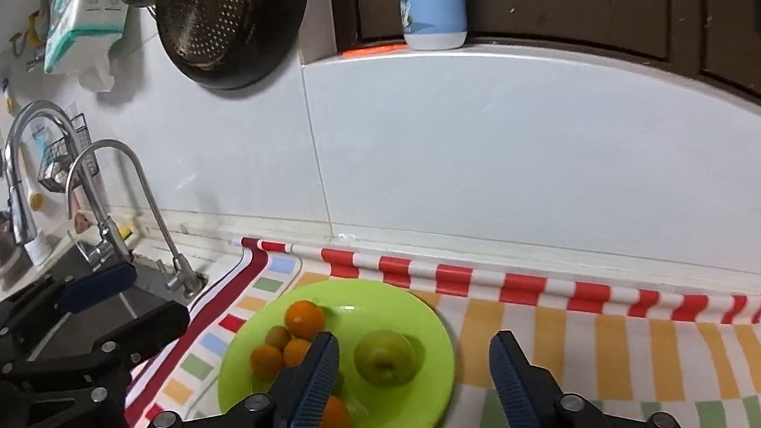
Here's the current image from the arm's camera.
Would the sink tap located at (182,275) have a bigger row number than the green apple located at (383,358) in an image array where row 0 is the top?
No.
Putting the small orange fruit located at (305,319) and the sink tap in a lunchbox without changing their sideways order in the image, on which side does the small orange fruit located at (305,319) end up: right or left?
Right.
Turned upside down by a half turn, would the image show the striped cloth located at (660,358) in its right half?
No.
Suppose the green apple gets towed away from the sink tap. Which side of the green apple is at the front, right or left?
Right.
If the camera had to face the striped cloth located at (660,358) squarely, which way would it rotate, right or left?
Right.
If you pan a magnifier upward starting at the photo's bottom edge, which of the green apple or the sink tap does it pass over first?
The green apple.
